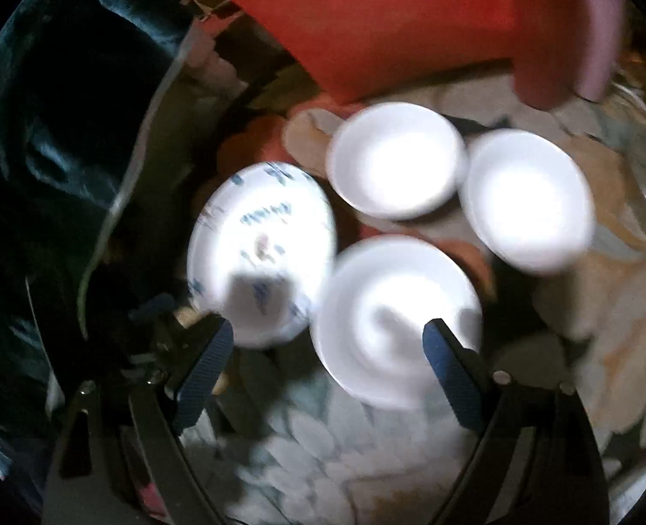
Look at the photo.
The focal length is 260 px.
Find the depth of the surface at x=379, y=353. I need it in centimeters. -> 19.8 cm.
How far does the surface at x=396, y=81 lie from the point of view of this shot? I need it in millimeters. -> Roughly 241 mm.
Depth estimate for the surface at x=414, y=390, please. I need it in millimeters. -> I'd estimate 153 mm.
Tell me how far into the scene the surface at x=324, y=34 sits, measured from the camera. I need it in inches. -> The camera is 7.0 in from the surface at x=324, y=34.
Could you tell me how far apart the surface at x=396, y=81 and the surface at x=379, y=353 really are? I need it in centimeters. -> Estimated: 28.3 cm.
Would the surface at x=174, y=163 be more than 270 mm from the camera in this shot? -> yes
